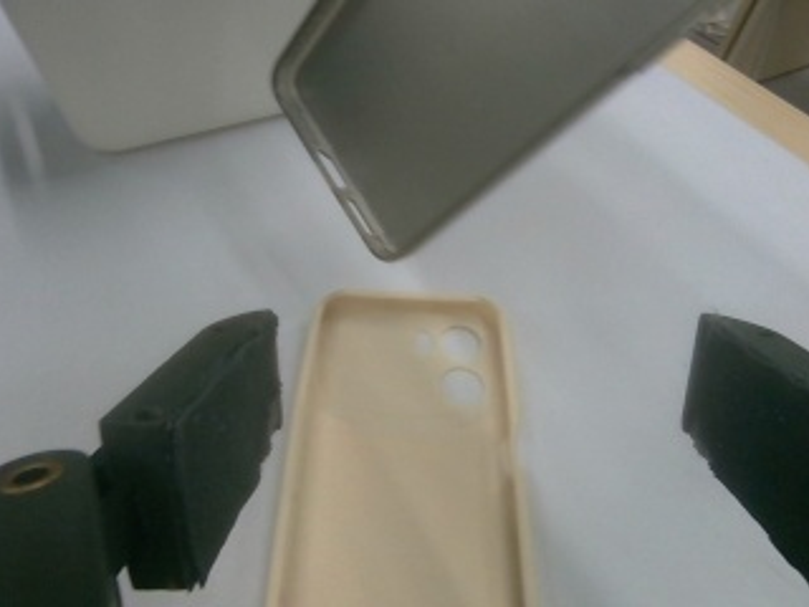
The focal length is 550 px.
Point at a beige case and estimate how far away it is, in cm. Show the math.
Pixel: (403, 512)
Endpoints: (289, 450), (514, 450)
Apparent size = 514 − 289 = 225 px
Actual size ≈ 8.4 cm
Depth = focal length × actual size / apparent size = 550 × 8.4 / 225 = 20.5 cm
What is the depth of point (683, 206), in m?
0.307
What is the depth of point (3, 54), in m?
0.333
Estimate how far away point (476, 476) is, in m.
0.201
